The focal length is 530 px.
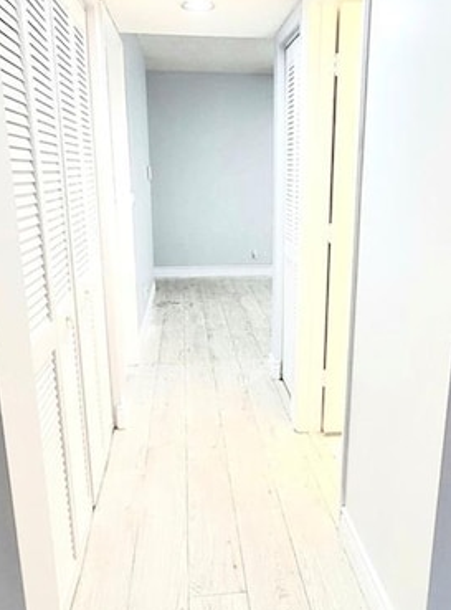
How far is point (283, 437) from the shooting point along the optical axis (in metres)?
2.77

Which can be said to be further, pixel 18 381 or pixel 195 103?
pixel 195 103

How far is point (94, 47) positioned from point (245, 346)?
2381 mm

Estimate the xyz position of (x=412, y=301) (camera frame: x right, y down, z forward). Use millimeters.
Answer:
(487, -4, 1355)

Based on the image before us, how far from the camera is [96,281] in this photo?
2.56m

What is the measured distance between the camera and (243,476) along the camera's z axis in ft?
7.89

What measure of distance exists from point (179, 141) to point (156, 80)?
0.73m

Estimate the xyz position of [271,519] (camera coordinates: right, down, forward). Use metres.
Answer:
(0.19, 0.88, 2.09)

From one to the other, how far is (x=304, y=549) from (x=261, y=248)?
17.5ft

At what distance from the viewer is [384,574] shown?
156 centimetres

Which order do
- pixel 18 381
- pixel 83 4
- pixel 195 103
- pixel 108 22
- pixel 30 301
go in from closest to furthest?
pixel 18 381
pixel 30 301
pixel 83 4
pixel 108 22
pixel 195 103

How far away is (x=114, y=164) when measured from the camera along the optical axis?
10.7ft

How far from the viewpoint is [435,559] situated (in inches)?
48.7

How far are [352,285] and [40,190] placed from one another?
3.48ft

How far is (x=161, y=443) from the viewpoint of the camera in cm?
272

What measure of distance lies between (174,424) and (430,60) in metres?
2.23

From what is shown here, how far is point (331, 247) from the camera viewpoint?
2.66 metres

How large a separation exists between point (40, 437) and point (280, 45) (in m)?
2.90

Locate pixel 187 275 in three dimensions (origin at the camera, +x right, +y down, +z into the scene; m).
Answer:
(-0.48, -0.37, 6.94)

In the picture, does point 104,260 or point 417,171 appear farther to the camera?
point 104,260

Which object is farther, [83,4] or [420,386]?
[83,4]

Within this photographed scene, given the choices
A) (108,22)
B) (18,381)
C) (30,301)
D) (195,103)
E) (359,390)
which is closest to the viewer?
(18,381)

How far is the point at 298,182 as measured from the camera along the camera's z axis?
2853 millimetres
